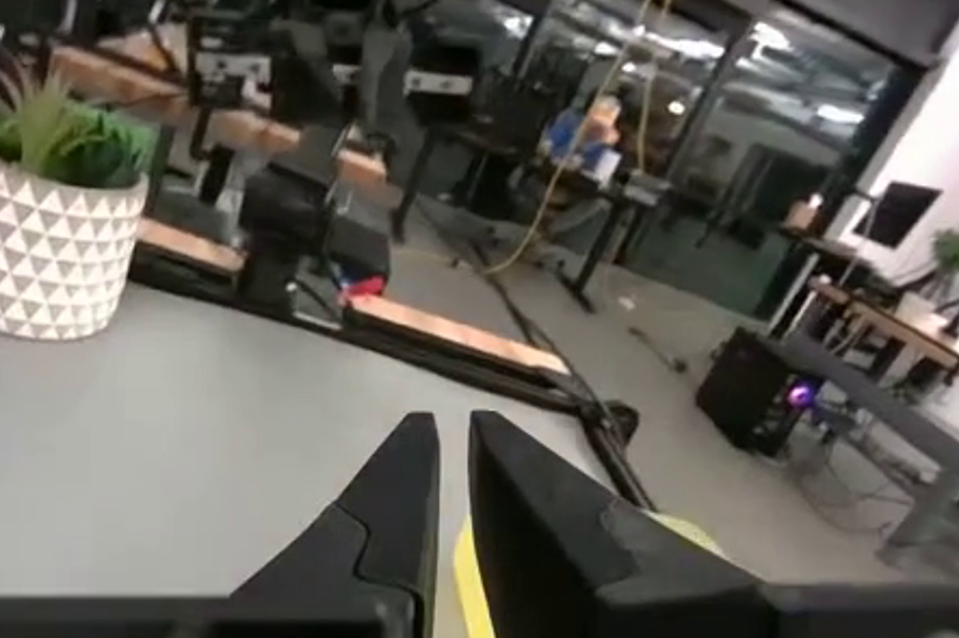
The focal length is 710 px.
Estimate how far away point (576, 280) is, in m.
4.873
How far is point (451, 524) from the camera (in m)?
0.500
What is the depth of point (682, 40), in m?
4.634
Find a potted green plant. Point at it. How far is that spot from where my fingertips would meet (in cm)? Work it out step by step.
Where the fingertips would meet: at (465, 448), depth ≈ 10.9 cm
Potted green plant: at (48, 180), depth ≈ 49.0 cm
Ahead = object depth - fingertip depth = 49.0 - 10.9 = 38.1 cm
Right of the fingertips ≈ -25.4 cm
Down from the fingertips ≈ -12.2 cm
Total distance = √(ahead² + right² + down²) = √(38.1² + (-25.4)² + (-12.2)²) = 47.4 cm
